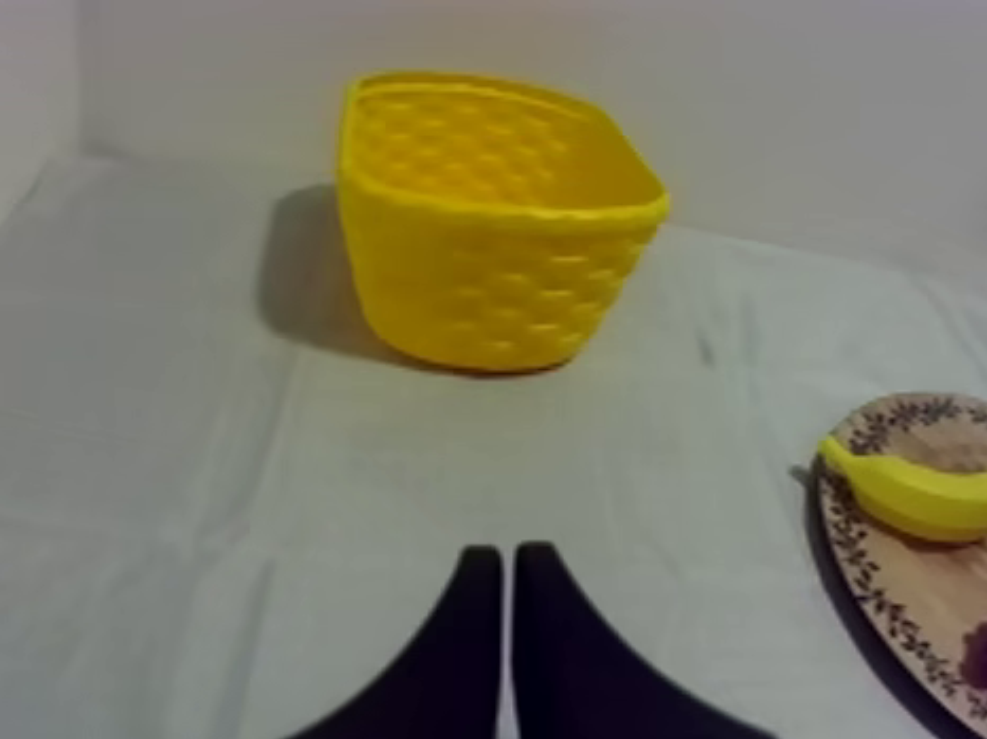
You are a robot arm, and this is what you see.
Input: Considering the gripper fingers open to 40cm, is the lattice-walled yellow basket seen at column 469, row 214 narrow enough to fit between them?
A. Yes
B. No
Output: A
Input: To get to the banana, must the lattice-walled yellow basket seen at column 469, row 214 move right or left in the picture?
A. left
B. right
Output: B
Input: To land on the banana, should the lattice-walled yellow basket seen at column 469, row 214 move up or down on screen?
A. down
B. up
Output: A
